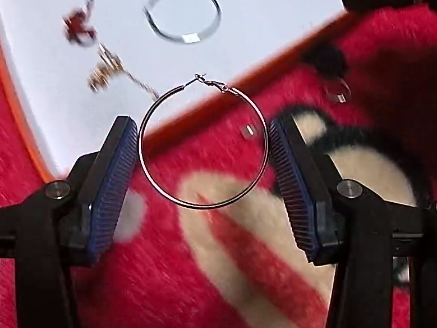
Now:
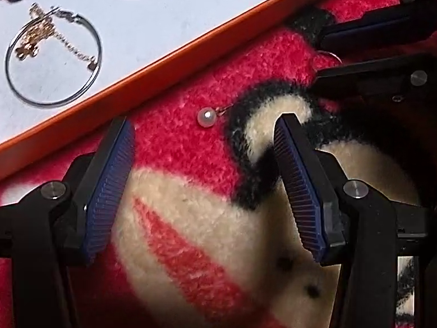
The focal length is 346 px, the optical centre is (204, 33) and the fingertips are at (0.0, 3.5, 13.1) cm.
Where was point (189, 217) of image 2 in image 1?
[239, 206]
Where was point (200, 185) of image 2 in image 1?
[246, 182]
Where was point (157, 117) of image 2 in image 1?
[211, 133]
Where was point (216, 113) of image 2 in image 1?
[255, 129]
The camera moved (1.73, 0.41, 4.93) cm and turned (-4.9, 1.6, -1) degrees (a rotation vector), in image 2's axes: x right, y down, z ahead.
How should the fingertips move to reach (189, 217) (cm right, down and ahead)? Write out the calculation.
In image 1: (239, 206)
Lens distortion: noticeable, but triangulation still works here
With the camera's turn undone = (239, 206) rotated by (4.9, -1.6, 1) degrees = (225, 171)
Parallax in y = 171 - 217 = -46 px
Pixels from centre = 171 - 33 = 138 px
Depth = (focal length × move down - pixels from centre × move ahead) / parallax = (346 × 0.41 - 138 × 4.93) / (-46) = (141.86 - 680.34) / (-46) = -538.48 / (-46) = 11.7 cm
Right of the camera ≈ -0.6 cm
Down from the camera ≈ 6.9 cm
From the fingertips = (right, down, depth) - fingertips = (-0.6, 6.9, 11.7) - (0.0, 3.5, 13.1) = (-0.6, 3.4, -1.4) cm
Would closing now pinch that exact spot? no
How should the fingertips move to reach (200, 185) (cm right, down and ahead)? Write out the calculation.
In image 1: (246, 182)
Lens distortion: too large to triangulate
Depth ≈ 12.6 cm
Right of the camera ≈ -0.2 cm
Down from the camera ≈ 5.9 cm
From the fingertips = (right, down, depth) - fingertips = (-0.2, 5.9, 12.6) - (0.0, 3.5, 13.1) = (-0.2, 2.4, -0.5) cm
Would closing now pinch that exact spot? no
